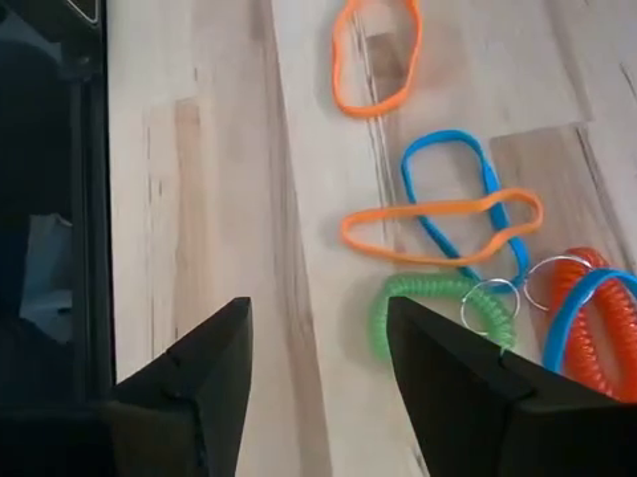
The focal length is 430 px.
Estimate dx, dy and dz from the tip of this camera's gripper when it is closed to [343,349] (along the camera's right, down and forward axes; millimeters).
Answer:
(7, 29, 74)

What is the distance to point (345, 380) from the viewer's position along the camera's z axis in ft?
0.594

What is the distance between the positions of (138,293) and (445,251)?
0.141 meters

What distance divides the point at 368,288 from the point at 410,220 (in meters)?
0.035

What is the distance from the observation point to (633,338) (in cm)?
16.6

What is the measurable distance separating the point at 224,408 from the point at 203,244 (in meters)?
0.135

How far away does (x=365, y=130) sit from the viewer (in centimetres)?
20.1

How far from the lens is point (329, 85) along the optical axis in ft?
0.684

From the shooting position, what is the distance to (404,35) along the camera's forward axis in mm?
209

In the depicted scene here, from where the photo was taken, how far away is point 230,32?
22.1 centimetres

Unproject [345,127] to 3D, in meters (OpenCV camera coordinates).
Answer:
(0.012, -0.052, 0.203)

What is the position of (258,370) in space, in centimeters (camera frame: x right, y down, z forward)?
(-2.7, 5.8, 18.6)

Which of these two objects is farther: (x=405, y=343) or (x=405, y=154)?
(x=405, y=154)

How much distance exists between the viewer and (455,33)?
0.674ft

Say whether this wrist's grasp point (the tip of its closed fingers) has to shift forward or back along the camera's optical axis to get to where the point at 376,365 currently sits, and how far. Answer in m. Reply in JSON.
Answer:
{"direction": "forward", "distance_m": 0.071}

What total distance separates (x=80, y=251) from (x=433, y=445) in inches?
7.51

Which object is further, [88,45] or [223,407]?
[88,45]

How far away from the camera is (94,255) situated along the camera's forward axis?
205 millimetres

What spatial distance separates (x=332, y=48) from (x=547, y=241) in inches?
5.21

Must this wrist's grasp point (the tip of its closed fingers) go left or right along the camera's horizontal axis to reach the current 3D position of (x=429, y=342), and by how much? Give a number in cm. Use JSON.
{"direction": "right", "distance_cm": 1.8}

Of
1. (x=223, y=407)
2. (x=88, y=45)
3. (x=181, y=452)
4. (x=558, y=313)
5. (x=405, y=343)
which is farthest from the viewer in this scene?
(x=88, y=45)

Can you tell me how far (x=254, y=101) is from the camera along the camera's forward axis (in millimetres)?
212

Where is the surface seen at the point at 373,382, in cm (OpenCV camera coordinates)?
(2.2, 6.0, 18.0)

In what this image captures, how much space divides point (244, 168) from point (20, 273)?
0.389 metres

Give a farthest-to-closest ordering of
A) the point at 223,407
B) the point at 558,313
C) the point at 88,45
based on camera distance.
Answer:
the point at 88,45 > the point at 558,313 > the point at 223,407

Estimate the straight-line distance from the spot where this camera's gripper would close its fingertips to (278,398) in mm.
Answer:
91

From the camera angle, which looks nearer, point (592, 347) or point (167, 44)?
point (592, 347)
